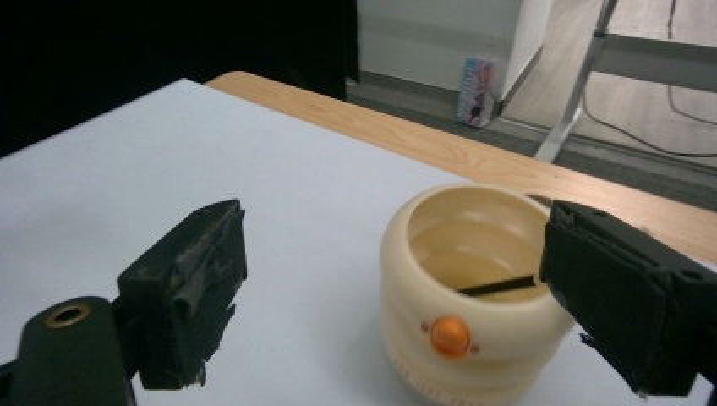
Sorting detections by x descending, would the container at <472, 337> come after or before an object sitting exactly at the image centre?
before
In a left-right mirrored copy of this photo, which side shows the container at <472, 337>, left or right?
left
